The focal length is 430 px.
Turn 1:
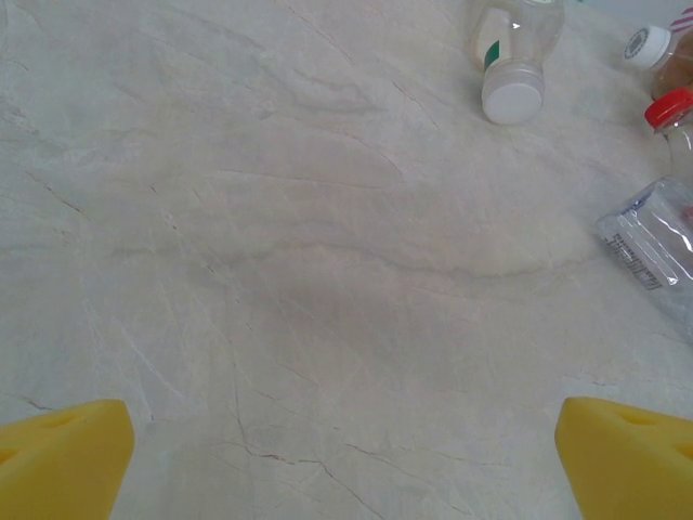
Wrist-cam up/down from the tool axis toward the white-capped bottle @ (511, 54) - up
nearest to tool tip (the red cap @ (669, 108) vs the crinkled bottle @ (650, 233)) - the crinkled bottle
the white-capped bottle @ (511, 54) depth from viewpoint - 294 mm
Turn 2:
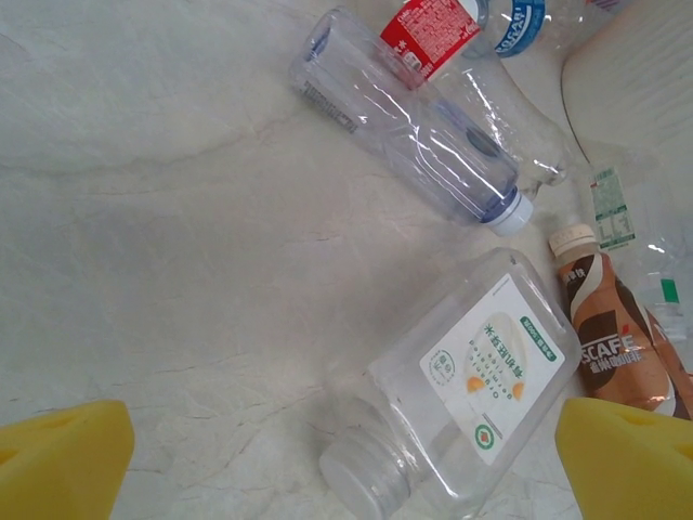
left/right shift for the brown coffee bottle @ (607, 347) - right by 186 mm
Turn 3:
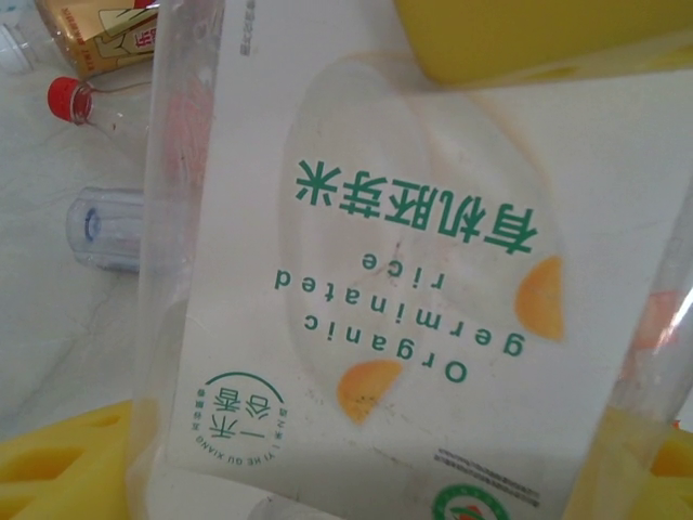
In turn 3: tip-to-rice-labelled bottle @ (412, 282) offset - right by 9 mm; up by 44 mm; back by 17 mm
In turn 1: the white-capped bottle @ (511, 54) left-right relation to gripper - right
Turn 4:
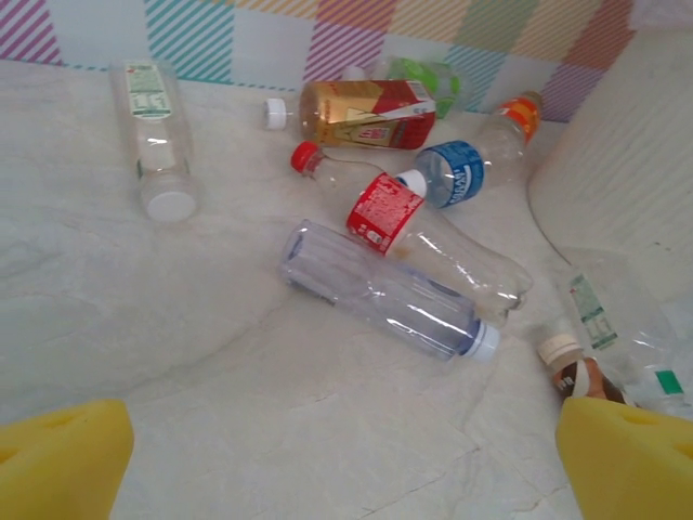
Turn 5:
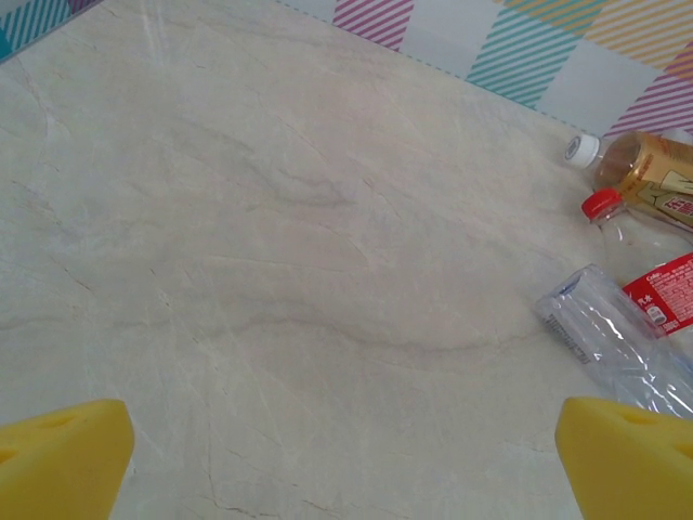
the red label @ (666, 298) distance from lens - 313 mm
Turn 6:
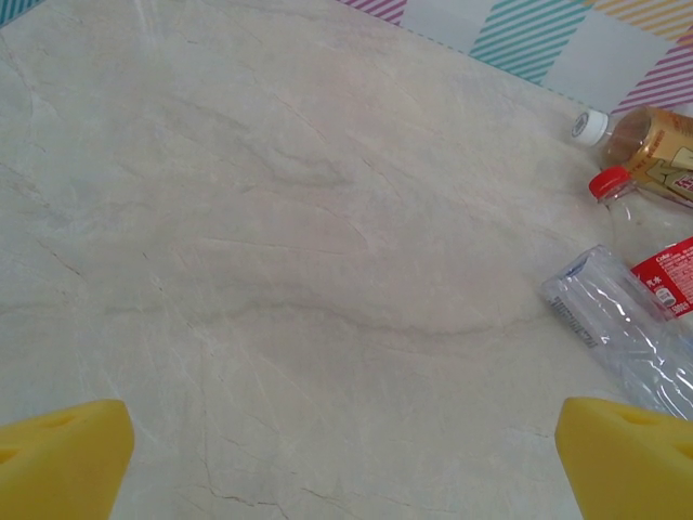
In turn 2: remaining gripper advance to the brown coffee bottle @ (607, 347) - 169 mm
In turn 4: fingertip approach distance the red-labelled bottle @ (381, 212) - 275 mm
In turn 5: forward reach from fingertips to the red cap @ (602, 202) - 280 mm
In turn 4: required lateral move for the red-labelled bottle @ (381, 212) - right
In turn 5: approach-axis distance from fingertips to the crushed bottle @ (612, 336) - 173 mm
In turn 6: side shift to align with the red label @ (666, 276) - right by 238 mm
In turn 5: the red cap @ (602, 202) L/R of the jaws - right
